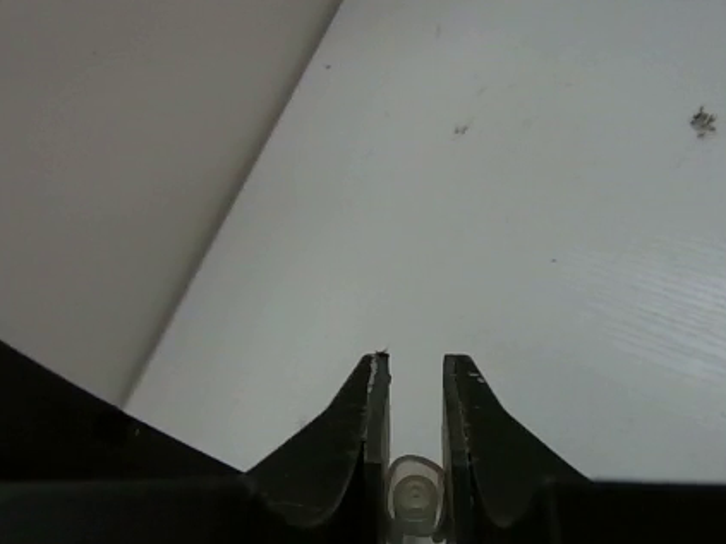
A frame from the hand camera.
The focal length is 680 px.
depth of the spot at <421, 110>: 59.6 cm.
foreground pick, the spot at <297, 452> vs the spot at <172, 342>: The spot at <297, 452>.
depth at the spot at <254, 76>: 76.1 cm.
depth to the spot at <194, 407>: 64.7 cm.
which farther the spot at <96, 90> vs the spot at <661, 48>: The spot at <96, 90>.
